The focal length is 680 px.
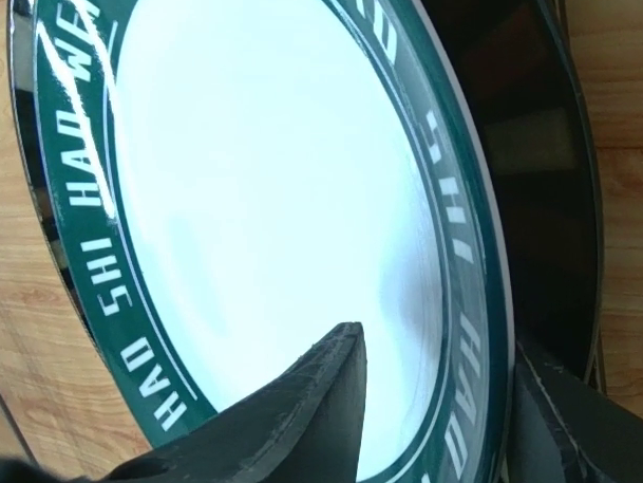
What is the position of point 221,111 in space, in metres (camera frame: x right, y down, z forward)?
(-0.028, -0.038, 0.208)

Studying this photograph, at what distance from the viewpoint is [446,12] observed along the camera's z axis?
0.128m

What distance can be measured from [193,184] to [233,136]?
0.029 m

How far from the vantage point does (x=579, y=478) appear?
6.6 cm

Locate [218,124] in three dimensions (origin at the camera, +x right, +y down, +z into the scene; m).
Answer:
(-0.030, -0.035, 0.211)

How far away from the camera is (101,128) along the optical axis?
0.815 feet

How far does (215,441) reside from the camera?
0.278 feet

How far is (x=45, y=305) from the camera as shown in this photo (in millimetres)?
396

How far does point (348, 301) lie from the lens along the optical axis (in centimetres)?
19.2

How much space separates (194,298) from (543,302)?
5.92 inches

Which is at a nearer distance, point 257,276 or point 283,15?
point 283,15

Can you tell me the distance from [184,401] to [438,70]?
0.607 feet

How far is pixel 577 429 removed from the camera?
0.265 ft

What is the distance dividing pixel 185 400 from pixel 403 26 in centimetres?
18.5

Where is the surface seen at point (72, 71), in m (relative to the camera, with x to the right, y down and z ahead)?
(-0.080, -0.056, 0.242)

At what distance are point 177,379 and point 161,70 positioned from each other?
112mm

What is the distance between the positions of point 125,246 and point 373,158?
0.130 m

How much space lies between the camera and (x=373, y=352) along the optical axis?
187mm

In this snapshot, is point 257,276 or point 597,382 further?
point 257,276

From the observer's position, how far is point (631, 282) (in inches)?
6.13

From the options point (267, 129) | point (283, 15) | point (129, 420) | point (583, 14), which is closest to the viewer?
point (583, 14)

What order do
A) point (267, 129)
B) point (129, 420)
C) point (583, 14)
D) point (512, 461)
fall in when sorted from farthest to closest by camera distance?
point (129, 420)
point (267, 129)
point (583, 14)
point (512, 461)

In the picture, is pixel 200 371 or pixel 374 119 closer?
pixel 374 119
